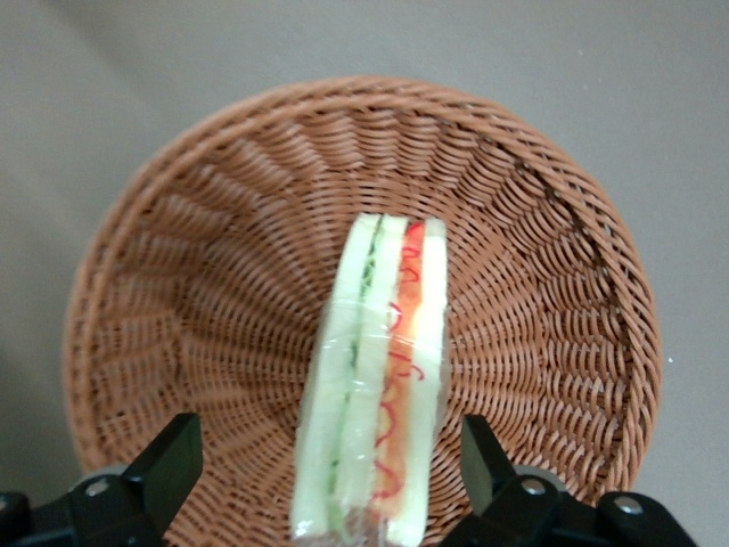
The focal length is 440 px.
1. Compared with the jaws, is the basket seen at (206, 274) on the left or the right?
left
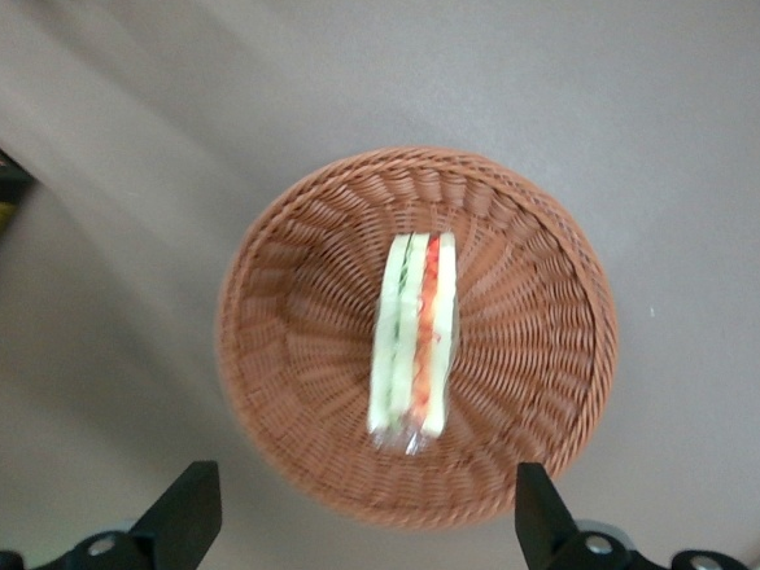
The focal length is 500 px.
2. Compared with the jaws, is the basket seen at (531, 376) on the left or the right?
right
